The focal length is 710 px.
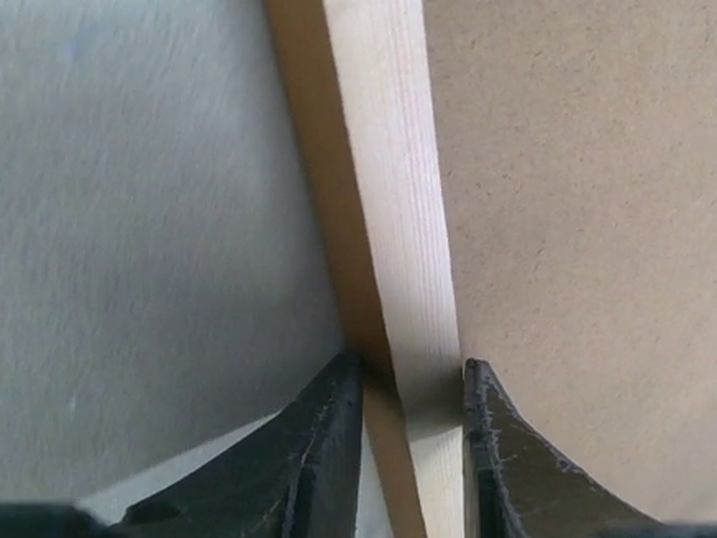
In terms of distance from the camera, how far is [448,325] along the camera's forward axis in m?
0.142

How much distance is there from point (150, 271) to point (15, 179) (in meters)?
0.025

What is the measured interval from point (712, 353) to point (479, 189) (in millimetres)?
139

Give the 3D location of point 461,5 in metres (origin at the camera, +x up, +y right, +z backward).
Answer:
(0.045, 0.018, -0.119)

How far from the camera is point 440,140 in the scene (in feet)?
0.426

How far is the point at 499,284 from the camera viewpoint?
15.7 cm

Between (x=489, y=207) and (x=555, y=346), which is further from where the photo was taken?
(x=555, y=346)

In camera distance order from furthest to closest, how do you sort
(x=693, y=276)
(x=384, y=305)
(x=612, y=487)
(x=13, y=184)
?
(x=612, y=487), (x=693, y=276), (x=384, y=305), (x=13, y=184)

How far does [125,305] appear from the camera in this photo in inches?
4.74

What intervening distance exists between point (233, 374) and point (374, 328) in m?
0.028

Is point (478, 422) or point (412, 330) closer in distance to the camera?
point (478, 422)

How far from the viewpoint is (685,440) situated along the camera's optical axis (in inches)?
9.70

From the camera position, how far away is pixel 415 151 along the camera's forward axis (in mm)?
119

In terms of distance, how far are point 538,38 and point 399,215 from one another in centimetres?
4.5

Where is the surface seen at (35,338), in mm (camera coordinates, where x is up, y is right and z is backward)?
(-11, -49, -115)

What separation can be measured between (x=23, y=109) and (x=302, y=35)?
3.9 cm

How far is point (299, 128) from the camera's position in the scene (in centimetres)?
11.9

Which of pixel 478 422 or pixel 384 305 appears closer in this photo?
pixel 478 422

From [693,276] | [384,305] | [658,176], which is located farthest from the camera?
[693,276]

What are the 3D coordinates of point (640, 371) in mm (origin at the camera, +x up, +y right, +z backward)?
(-32, 87, -207)

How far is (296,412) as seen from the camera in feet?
0.357

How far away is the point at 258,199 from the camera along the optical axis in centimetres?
12.3

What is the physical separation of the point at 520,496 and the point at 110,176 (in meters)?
0.075
